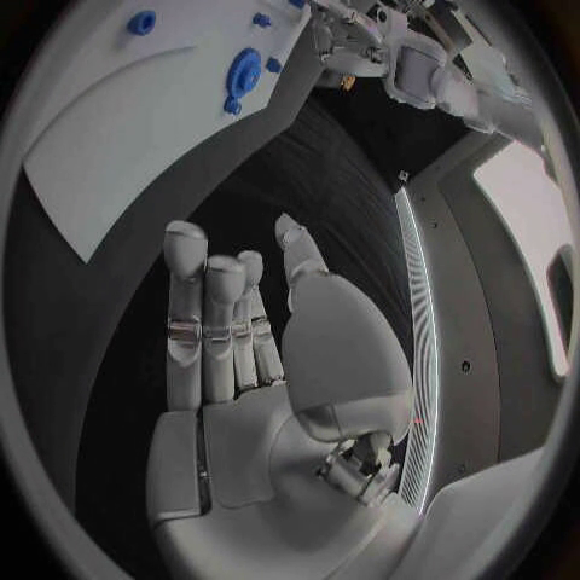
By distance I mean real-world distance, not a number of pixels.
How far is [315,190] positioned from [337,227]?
281 mm

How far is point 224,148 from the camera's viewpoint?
0.26 meters

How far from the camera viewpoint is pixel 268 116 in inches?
13.59

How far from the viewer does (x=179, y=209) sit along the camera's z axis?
0.798ft

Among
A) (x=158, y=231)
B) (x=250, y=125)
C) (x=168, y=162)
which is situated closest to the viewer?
(x=168, y=162)

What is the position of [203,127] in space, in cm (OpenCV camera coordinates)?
(-10.8, -17.3, 16.0)

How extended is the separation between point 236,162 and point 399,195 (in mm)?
3099

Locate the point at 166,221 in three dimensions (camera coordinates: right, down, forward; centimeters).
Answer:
(-19.8, -9.1, 22.0)

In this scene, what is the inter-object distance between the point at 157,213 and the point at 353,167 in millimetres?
2156

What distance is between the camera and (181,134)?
13.4 centimetres

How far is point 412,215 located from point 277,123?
8.245ft

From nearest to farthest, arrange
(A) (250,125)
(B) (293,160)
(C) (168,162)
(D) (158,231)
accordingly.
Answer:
(C) (168,162) < (D) (158,231) < (A) (250,125) < (B) (293,160)

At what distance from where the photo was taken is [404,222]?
6.621 ft

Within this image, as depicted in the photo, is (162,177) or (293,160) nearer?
(162,177)

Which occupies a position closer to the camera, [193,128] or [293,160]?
[193,128]

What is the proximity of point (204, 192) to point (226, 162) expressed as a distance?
0.247 ft

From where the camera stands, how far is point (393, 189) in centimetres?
237.8

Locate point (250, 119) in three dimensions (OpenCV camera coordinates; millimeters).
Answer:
(-73, -291, 270)

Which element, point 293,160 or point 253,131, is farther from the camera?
point 293,160

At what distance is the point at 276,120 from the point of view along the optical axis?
1.351 feet

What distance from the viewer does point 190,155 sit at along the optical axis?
6.99 inches

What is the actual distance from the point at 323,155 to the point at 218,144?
1527 mm

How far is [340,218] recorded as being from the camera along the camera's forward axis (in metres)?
1.19
